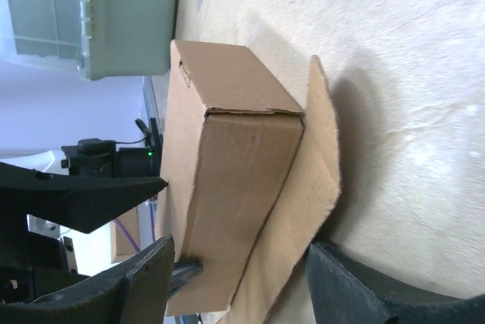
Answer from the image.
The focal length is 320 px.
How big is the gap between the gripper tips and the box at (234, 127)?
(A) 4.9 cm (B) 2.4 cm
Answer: A
